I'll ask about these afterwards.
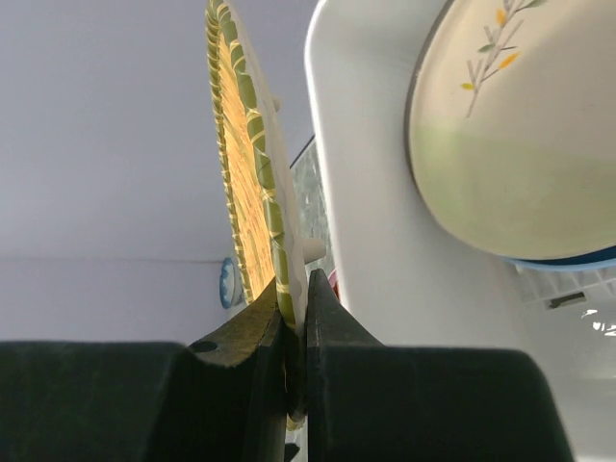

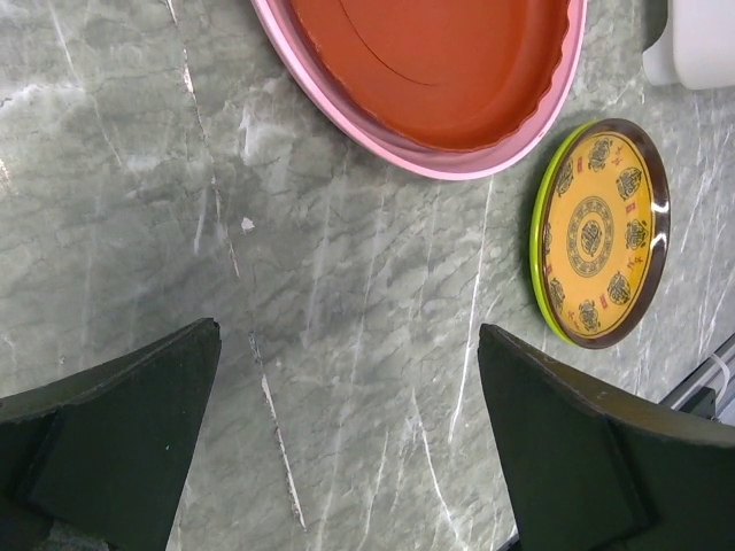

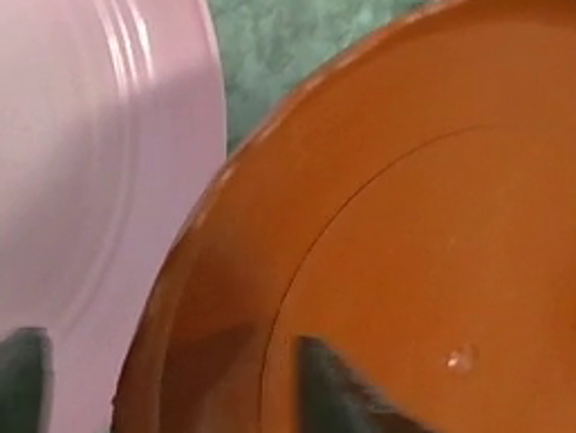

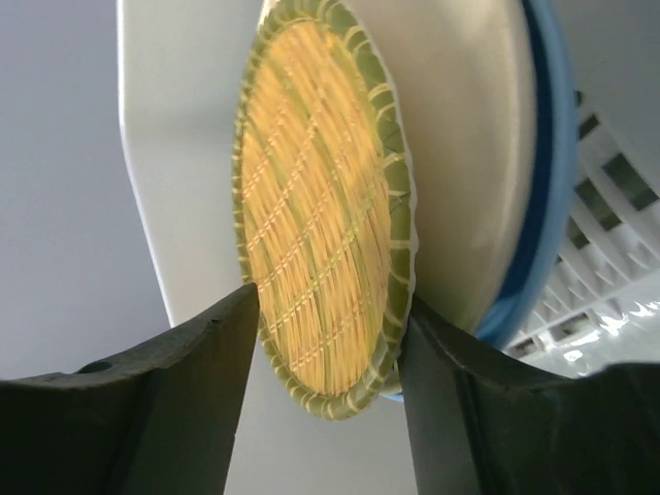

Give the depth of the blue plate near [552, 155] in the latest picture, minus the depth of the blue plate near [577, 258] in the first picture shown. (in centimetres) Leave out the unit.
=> -8.0
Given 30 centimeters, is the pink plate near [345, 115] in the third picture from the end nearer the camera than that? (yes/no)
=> Yes
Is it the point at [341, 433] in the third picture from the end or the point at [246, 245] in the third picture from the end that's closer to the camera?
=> point at [246, 245] in the third picture from the end
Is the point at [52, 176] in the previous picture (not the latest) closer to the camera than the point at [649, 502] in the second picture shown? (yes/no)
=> No
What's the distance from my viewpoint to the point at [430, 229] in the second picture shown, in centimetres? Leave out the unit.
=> 23.6
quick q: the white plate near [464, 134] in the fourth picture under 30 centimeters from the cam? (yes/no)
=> Yes
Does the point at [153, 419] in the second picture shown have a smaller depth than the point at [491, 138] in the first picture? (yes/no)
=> Yes
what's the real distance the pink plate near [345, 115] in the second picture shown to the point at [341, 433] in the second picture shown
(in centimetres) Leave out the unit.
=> 14.6
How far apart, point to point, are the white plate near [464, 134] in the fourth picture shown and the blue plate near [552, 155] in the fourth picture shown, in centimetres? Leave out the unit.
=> 2.5
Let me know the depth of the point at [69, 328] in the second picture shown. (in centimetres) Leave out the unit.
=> 15.0
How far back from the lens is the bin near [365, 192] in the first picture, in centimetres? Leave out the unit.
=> 28.6
